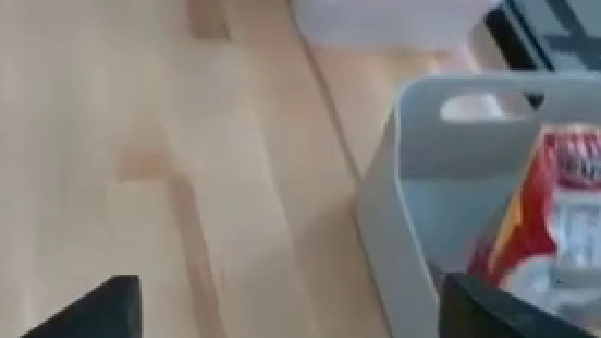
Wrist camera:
sensor-to-spot at (277, 210) distance (cm):
36.7
camera range to the spot at (94, 75) (cm):
38.8
farther from camera (the spot at (423, 22) vs the spot at (7, 173)):
spot at (423, 22)
closer: the spot at (218, 321) or the spot at (79, 14):
spot at (218, 321)
the spot at (589, 79) z distance from camera (cm):
36.5
the spot at (79, 14) to the spot at (218, 321) straight line (cm):
20.6
